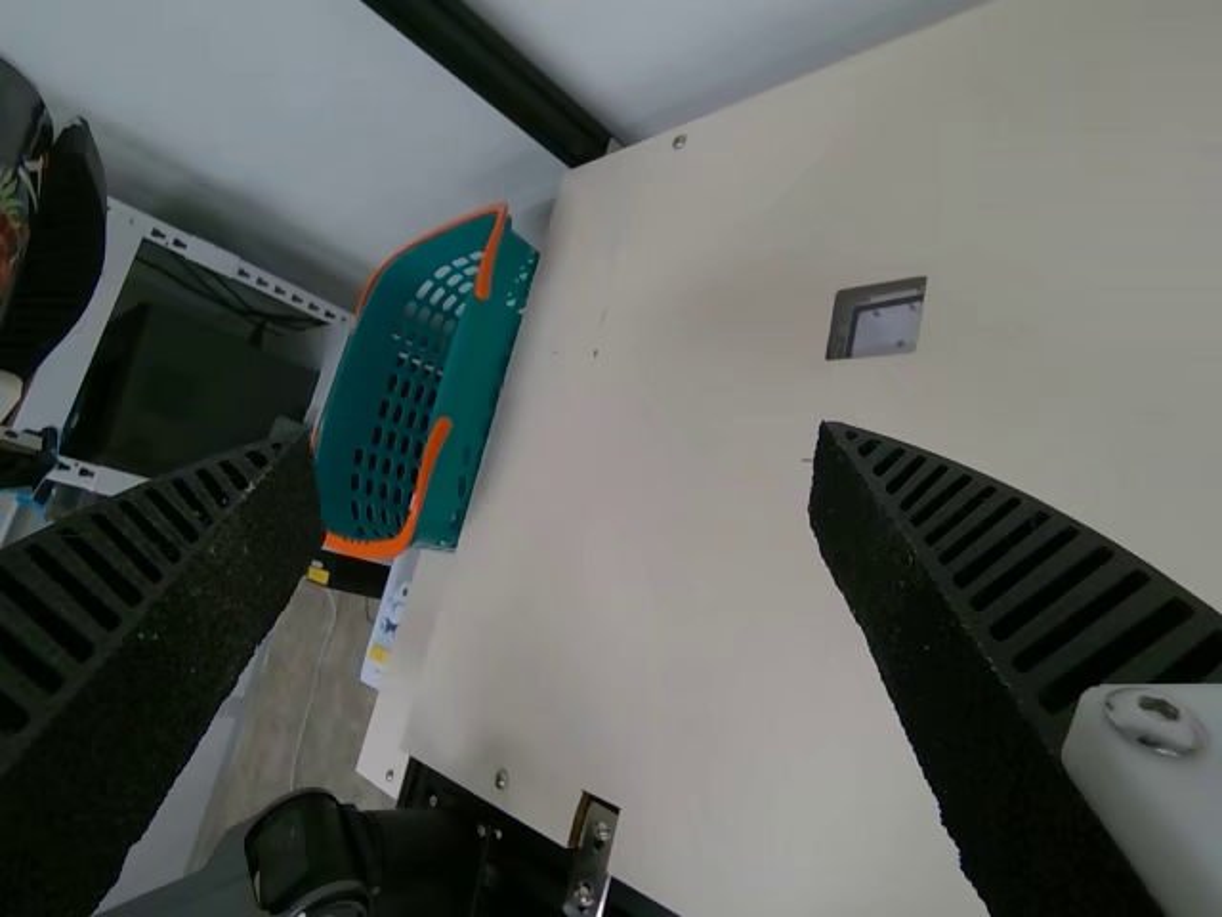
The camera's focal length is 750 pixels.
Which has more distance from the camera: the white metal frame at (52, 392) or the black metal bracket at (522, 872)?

the white metal frame

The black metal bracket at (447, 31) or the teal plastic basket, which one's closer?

the black metal bracket

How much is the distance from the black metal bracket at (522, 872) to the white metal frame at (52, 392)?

0.959 meters

